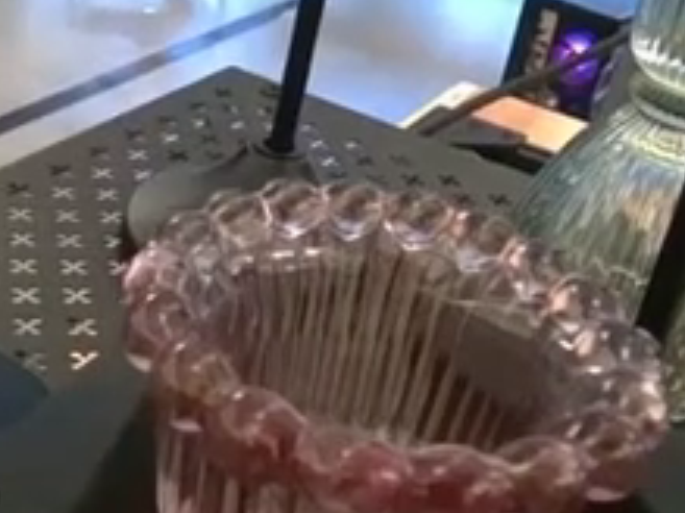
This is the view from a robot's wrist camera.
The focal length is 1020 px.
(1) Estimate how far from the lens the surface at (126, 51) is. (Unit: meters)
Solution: 2.915 meters
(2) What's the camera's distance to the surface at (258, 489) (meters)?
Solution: 0.077 meters
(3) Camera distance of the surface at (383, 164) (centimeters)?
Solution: 31.6 centimeters
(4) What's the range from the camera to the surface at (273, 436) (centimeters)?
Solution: 7.4 centimeters
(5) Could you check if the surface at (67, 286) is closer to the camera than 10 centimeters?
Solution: No
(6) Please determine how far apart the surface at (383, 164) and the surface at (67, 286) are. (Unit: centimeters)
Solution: 12.1 centimeters
